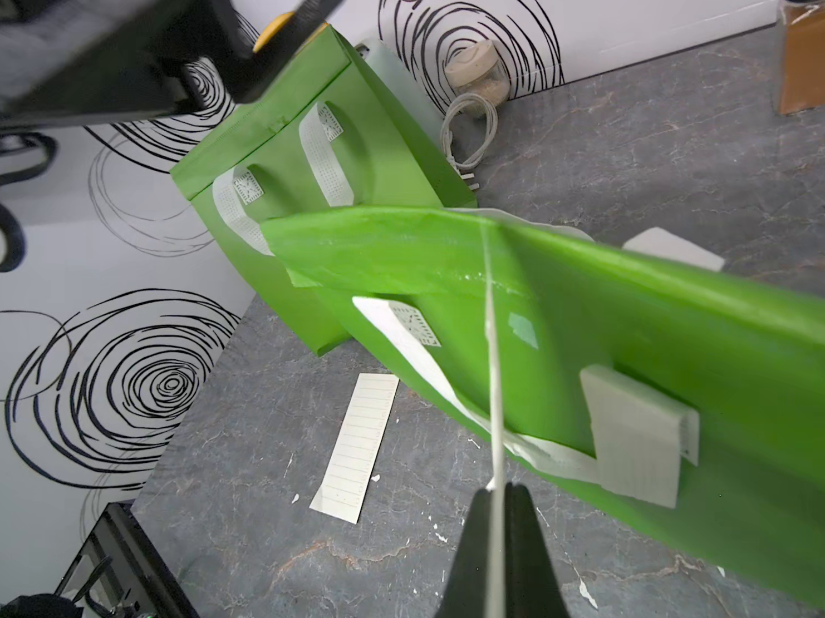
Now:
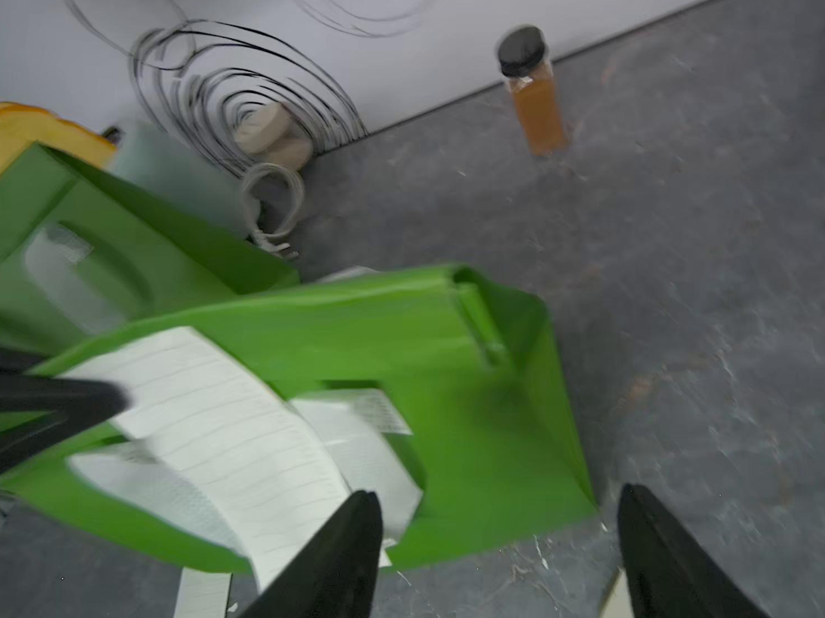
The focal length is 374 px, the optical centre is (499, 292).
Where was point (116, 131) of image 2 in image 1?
[363, 48]
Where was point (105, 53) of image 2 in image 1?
out of view
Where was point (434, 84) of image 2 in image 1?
[655, 32]
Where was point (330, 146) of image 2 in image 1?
[523, 92]
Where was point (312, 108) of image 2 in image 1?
[518, 50]
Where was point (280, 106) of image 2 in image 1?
[490, 45]
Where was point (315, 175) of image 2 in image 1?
[505, 117]
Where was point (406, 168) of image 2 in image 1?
[606, 116]
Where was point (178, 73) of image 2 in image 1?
[414, 4]
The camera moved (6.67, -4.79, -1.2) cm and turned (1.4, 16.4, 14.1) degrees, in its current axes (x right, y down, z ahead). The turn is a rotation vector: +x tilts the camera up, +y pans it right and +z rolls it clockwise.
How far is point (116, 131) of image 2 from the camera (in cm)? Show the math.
Same point in image 1: (363, 48)
Lens distortion: small, but non-square pixels can throw off triangulation
Depth by eye ~ 45.2 cm
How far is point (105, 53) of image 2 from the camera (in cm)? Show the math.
Same point in image 1: out of view, so can't triangulate
Depth by eye ~ 48.1 cm
